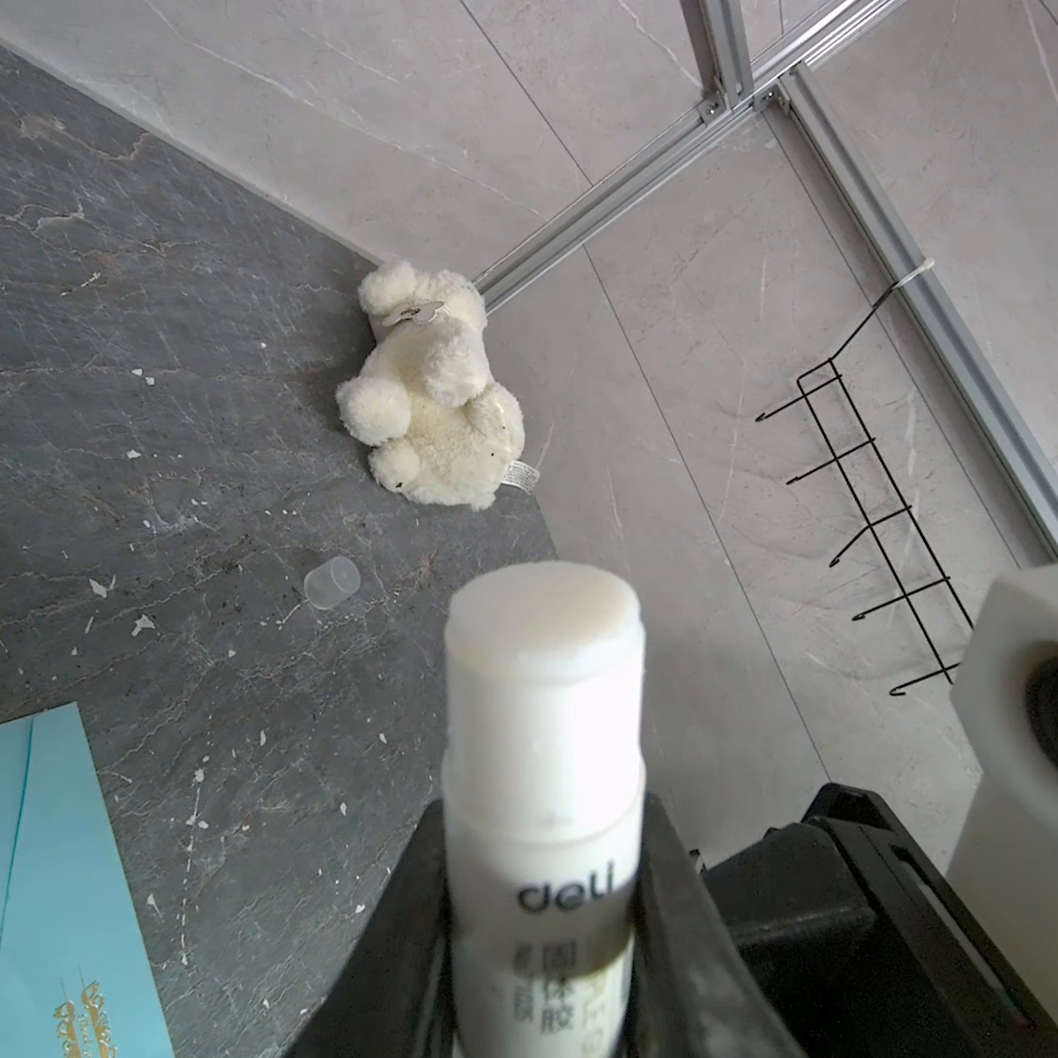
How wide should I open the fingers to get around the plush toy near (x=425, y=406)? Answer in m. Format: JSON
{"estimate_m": 0.131}
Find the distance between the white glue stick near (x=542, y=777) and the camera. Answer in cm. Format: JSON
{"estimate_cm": 6.3}
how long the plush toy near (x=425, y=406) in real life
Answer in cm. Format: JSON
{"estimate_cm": 20.6}
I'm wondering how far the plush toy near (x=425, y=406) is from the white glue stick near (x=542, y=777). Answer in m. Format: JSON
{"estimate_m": 0.438}
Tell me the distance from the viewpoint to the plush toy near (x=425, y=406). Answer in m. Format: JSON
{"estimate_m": 0.479}
